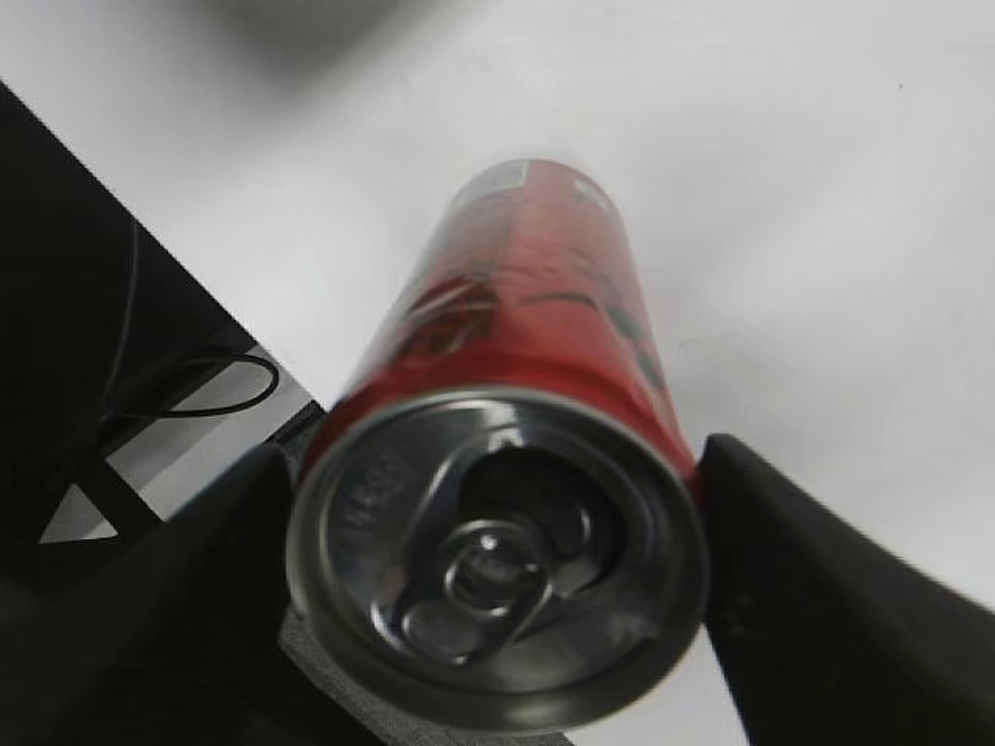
Starting from the current fingertip position, how should the arm move in the gripper frame to reach the can at <530, 336>?

0.005 m right, 0.032 m up, 0.008 m back

